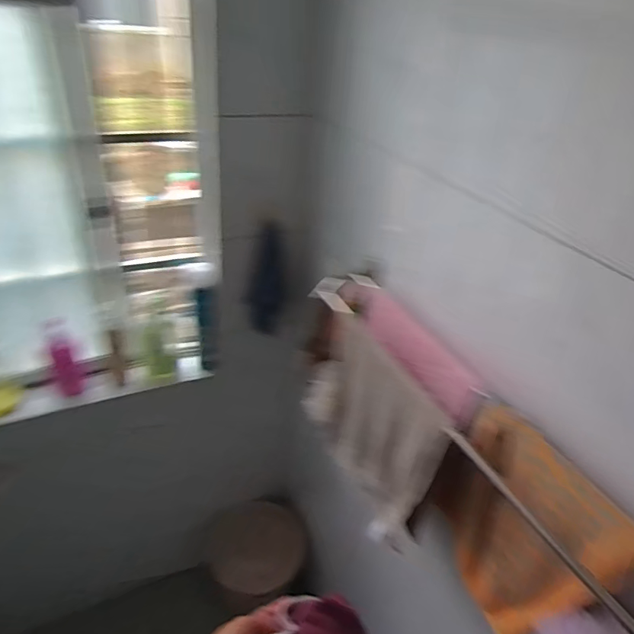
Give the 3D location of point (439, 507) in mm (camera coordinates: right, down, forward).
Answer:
(225, 349, 885)

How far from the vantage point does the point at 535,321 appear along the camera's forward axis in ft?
4.134

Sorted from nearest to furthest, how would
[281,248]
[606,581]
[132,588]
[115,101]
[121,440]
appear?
[606,581], [115,101], [281,248], [121,440], [132,588]

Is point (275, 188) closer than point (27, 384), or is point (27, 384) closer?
point (275, 188)

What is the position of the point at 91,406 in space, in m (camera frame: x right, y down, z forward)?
(-0.670, 0.266, 1.429)

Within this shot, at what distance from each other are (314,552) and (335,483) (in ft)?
1.007

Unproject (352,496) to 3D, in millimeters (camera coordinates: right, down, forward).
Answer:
(123, 624, 1675)

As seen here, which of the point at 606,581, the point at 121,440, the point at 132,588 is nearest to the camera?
the point at 606,581

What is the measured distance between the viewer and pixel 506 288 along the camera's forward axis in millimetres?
1320

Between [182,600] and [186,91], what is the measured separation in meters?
1.821

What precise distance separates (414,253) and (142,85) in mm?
823

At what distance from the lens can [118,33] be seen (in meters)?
1.084

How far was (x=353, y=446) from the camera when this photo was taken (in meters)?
1.081

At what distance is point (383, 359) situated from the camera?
90.6 cm

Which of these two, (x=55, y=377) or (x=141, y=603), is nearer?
(x=55, y=377)

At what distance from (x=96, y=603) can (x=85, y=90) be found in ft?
5.591

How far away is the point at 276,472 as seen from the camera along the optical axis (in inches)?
72.26

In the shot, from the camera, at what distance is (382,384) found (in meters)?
0.906

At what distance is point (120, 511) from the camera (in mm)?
1680

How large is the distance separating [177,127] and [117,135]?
0.575 feet

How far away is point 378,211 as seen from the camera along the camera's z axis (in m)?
1.279

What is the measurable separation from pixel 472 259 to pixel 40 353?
125.8 cm

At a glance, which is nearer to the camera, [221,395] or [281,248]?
[281,248]
